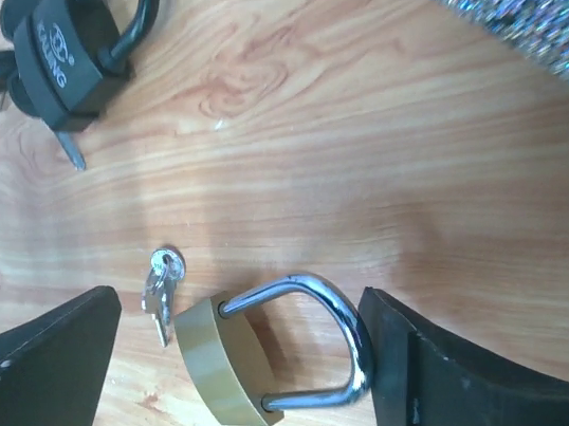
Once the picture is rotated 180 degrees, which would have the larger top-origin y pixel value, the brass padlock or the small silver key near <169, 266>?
the small silver key
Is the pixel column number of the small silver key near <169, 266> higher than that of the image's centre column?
no
